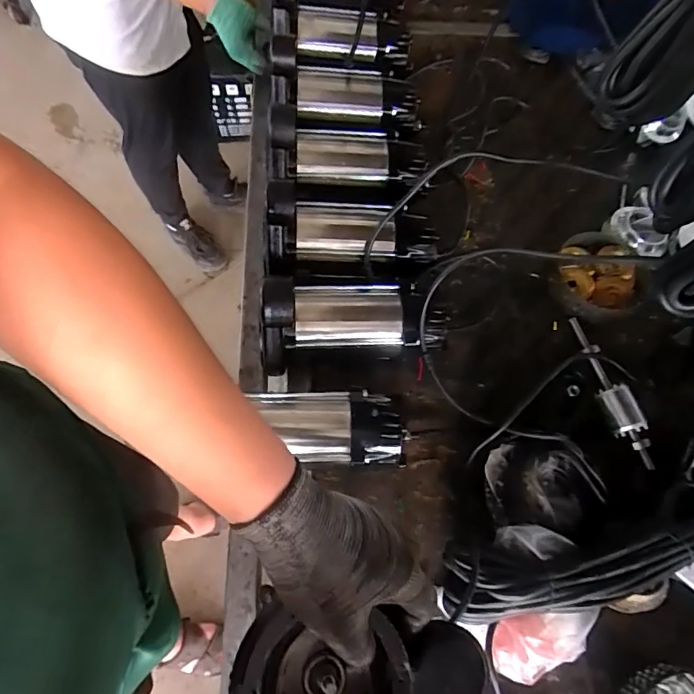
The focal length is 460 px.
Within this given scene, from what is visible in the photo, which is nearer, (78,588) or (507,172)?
(78,588)

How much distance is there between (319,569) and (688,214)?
0.339 meters

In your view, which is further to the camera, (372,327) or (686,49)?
(372,327)

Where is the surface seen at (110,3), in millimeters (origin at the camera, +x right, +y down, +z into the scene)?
(-418, -607, 821)

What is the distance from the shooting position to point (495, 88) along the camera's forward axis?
810 mm

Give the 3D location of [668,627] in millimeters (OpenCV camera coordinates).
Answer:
(374, 327, 541)

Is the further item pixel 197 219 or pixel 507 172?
pixel 197 219

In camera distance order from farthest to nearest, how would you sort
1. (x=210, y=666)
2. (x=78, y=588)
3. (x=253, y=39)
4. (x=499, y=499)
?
(x=210, y=666) → (x=253, y=39) → (x=499, y=499) → (x=78, y=588)

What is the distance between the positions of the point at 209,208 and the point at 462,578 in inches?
56.36

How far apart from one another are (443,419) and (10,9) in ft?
7.880

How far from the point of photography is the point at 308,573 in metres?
0.272

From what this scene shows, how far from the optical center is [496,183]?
795mm

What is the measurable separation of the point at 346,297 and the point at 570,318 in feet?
1.089

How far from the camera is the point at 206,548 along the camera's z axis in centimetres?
123.0

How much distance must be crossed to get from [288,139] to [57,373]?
1.463 feet

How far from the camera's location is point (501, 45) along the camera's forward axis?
88.8 cm

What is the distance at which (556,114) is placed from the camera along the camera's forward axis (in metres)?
0.842

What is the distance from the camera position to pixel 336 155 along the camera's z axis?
673mm

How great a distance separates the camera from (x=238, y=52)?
77.4 centimetres

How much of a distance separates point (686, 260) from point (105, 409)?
37.6cm

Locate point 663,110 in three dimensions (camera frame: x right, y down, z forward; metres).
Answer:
(0.260, -0.195, 0.382)

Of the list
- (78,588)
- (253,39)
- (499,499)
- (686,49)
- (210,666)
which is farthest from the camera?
(210,666)

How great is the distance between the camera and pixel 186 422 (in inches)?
10.97
